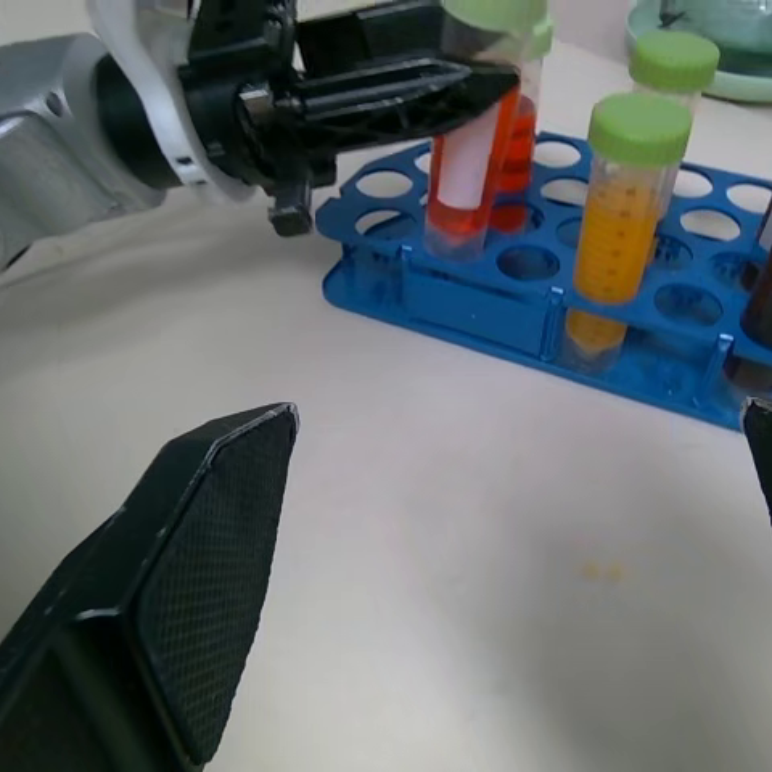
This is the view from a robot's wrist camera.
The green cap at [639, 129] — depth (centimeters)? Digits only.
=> 21.8
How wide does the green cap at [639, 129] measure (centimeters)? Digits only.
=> 3.5
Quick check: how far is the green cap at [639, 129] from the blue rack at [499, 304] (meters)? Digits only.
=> 0.098
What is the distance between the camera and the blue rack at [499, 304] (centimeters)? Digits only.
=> 28.9
